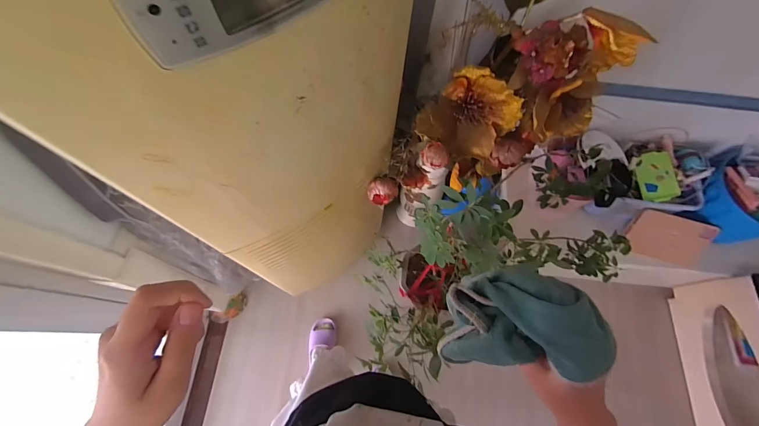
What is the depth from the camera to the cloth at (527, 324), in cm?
31.3
